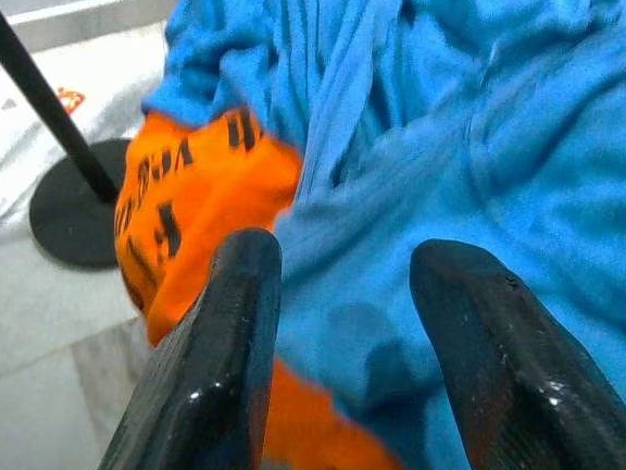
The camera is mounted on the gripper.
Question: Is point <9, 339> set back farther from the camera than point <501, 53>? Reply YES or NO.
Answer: YES

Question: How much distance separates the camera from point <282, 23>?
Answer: roughly 20.7 centimeters

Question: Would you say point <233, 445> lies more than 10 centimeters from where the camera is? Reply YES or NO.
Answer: NO

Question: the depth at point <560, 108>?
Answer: roughly 14.1 centimeters

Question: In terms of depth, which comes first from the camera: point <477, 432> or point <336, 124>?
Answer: point <477, 432>

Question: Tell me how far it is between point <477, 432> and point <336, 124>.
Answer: roughly 12.3 centimeters

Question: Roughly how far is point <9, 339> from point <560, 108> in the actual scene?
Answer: roughly 88.4 centimeters

